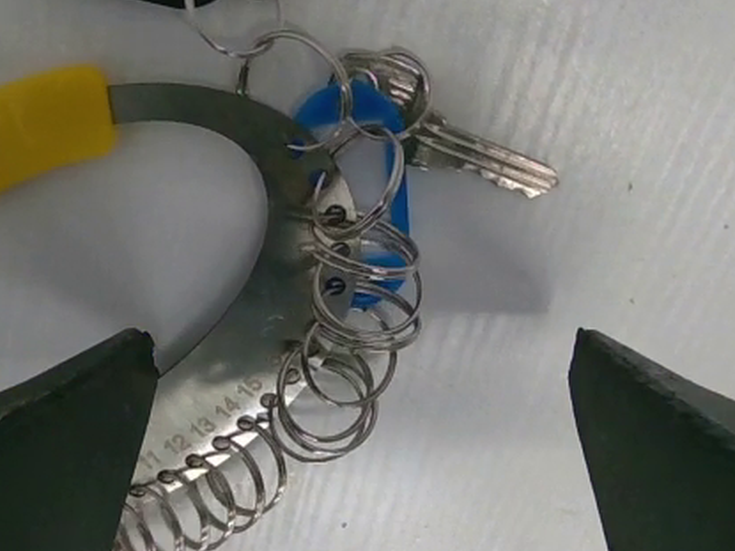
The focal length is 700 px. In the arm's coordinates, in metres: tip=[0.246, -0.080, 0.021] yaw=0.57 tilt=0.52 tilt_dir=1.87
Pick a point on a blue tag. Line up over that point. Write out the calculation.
Blue tag: at (376, 108)
Going straight down, the gripper lands at: (359, 325)
Error right in the picture ≈ 0.003 m
Error up in the picture ≈ 0.049 m
Picture right, in the arm's axes = (cos(yaw), sin(yaw)) = (cos(0.57), sin(0.57)) = (0.842, 0.540)
Picture up, in the arm's axes = (-sin(yaw), cos(yaw)) = (-0.540, 0.842)
Move = error right × picture right + error up × picture up = 0.003 × (0.842, 0.540) + 0.049 × (-0.540, 0.842) = (-0.024, 0.043) m
Goal = tip + move = (0.246, -0.080) + (-0.024, 0.043) = (0.222, -0.037) m
Distance to move = √((-0.024)² + 0.043²) = 0.049 m
Lined up before the move (within 0.02 m)? 0.049 ≥ 0.02, so no
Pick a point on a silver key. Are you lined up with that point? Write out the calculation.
Silver key: at (395, 73)
Going straight down, the gripper lands at: (359, 325)
Error right in the picture ≈ 0.007 m
Error up in the picture ≈ 0.056 m
Picture right, in the arm's axes = (cos(yaw), sin(yaw)) = (cos(0.57), sin(0.57)) = (0.842, 0.540)
Picture up, in the arm's axes = (-sin(yaw), cos(yaw)) = (-0.540, 0.842)
Move = error right × picture right + error up × picture up = 0.007 × (0.842, 0.540) + 0.056 × (-0.540, 0.842) = (-0.024, 0.051) m
Goal = tip + move = (0.246, -0.080) + (-0.024, 0.051) = (0.222, -0.029) m
Distance to move = √((-0.024)² + 0.051²) = 0.056 m
Lined up (within 0.02 m)? 0.056 ≥ 0.02, so no
